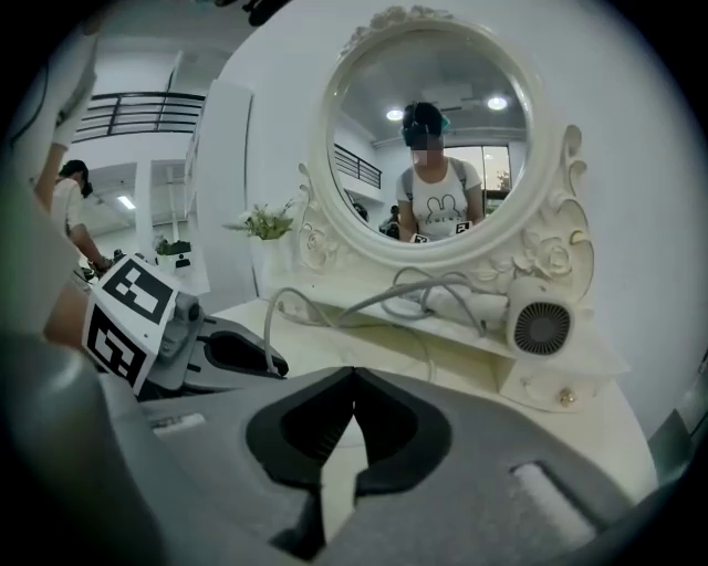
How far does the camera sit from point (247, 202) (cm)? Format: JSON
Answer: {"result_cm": 74.1}
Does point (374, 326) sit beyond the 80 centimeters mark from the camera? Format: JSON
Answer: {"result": false}
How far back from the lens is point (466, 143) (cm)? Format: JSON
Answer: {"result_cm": 198.5}
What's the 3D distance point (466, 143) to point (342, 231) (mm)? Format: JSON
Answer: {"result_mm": 3304}
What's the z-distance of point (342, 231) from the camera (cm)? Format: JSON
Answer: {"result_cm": 37.8}
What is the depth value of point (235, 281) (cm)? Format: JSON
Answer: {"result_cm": 78.0}
